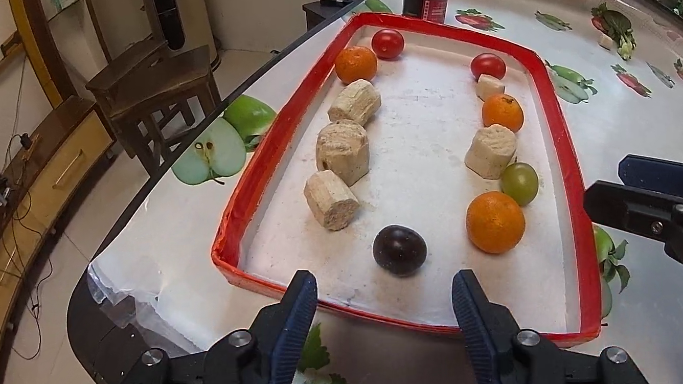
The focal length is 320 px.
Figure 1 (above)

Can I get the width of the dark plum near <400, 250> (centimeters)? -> About 2.8 cm.
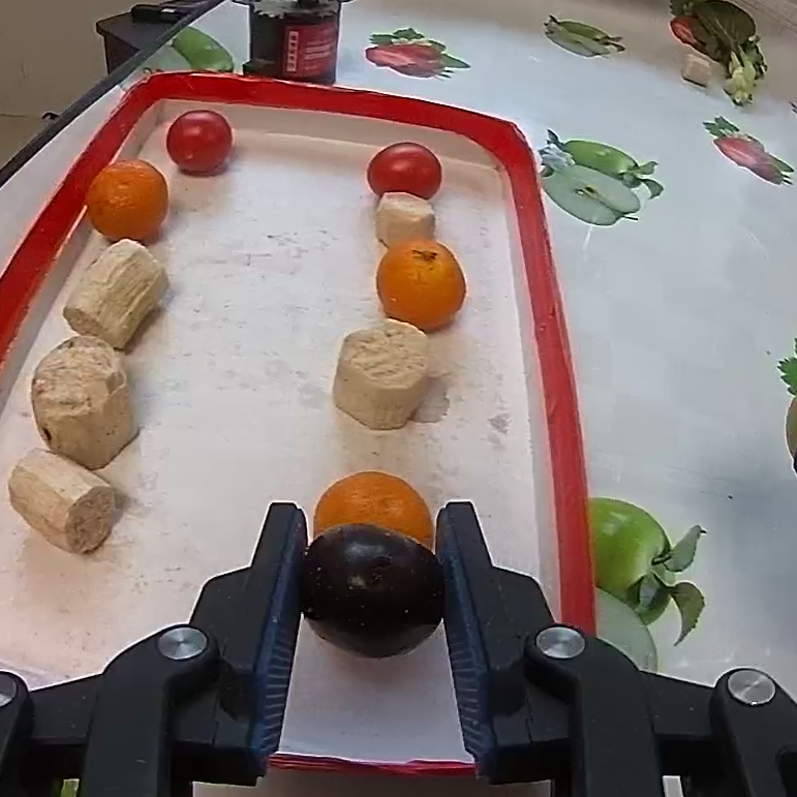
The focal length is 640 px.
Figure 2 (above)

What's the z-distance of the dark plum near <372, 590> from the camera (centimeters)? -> About 10.5 cm.
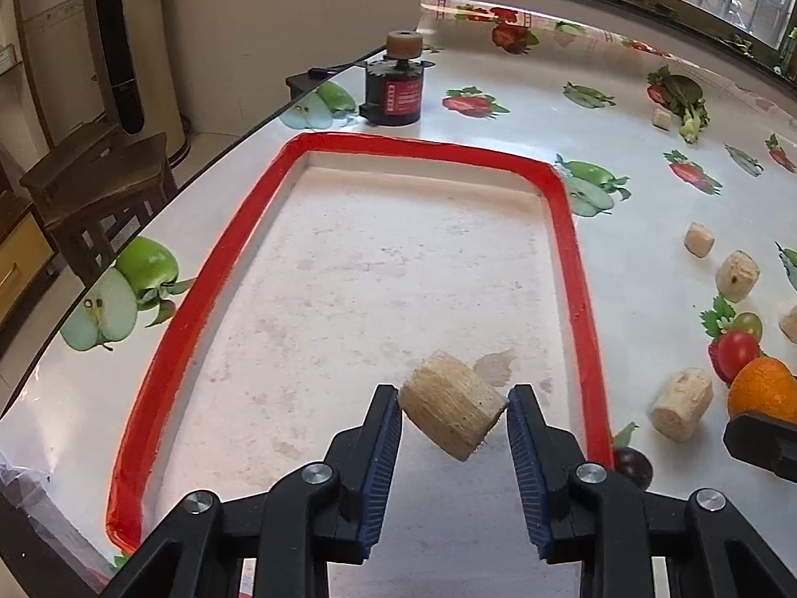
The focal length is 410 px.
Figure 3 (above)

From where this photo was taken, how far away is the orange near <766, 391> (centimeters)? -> About 11.3 cm.
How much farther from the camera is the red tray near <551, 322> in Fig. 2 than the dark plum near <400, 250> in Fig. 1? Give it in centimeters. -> 7.9 cm.
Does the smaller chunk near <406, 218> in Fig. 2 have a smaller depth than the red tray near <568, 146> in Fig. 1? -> No.
